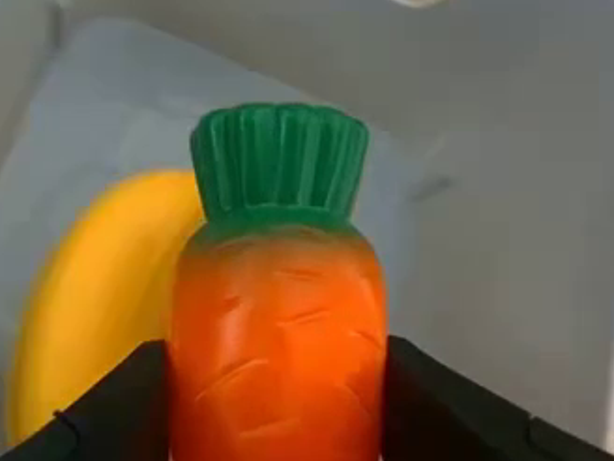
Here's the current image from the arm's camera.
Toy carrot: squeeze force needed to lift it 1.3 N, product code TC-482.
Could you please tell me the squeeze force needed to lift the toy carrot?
The squeeze force needed to lift the toy carrot is 1.3 N.
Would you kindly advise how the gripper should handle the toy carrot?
Hold it gently but firmly by the sides of its orange body so that it doesn't slip.
How far back from the lens is the banana at <79, 297>? Round it.
5 inches
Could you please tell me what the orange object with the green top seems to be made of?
Molded plastic or rubber
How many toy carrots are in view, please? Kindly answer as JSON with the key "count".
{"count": 1}
Distance between point <21, 278> and the orange carrot at <277, 371> please
Round it.
4 inches
